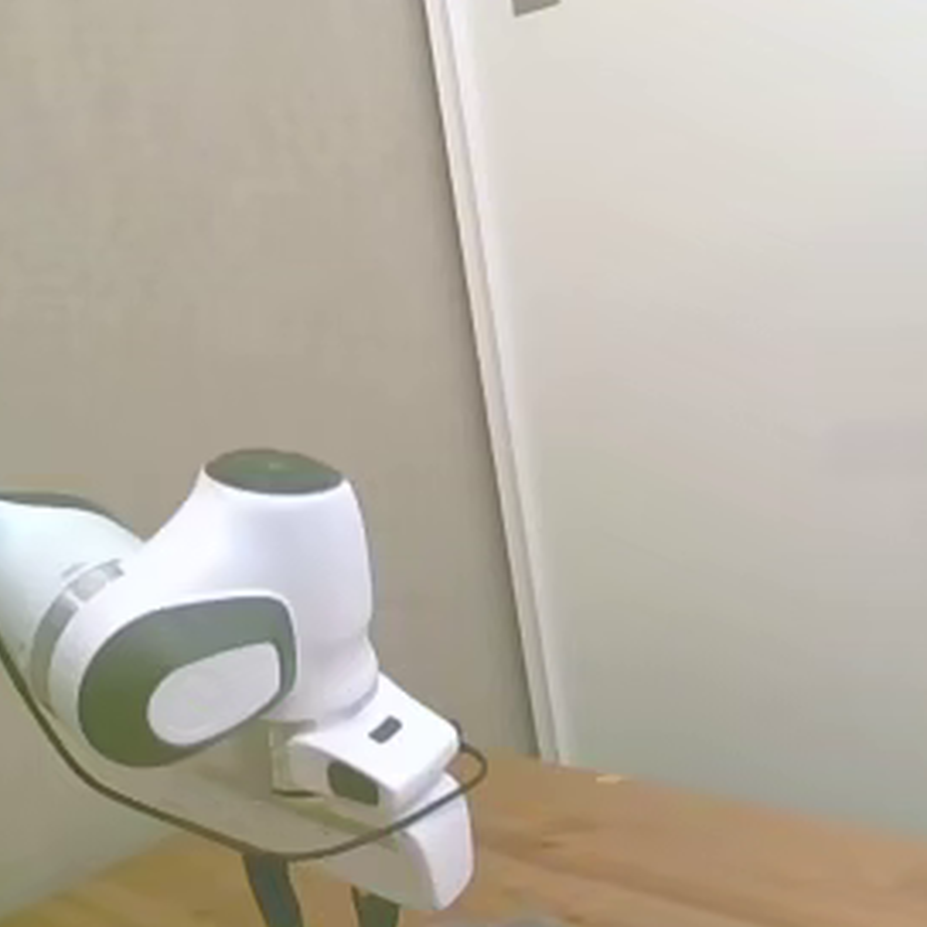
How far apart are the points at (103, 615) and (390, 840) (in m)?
0.21
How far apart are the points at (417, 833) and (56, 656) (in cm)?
20.7
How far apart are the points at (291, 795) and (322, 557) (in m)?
0.15
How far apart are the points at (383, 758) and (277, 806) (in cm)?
10.1
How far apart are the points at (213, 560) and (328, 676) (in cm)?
9.8
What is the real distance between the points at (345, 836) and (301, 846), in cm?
3.9
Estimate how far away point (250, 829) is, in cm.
79.5
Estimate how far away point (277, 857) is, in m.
0.81
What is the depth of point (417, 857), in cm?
72.6
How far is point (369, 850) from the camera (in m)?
0.75
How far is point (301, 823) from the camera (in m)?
0.77
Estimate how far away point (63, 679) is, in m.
0.62
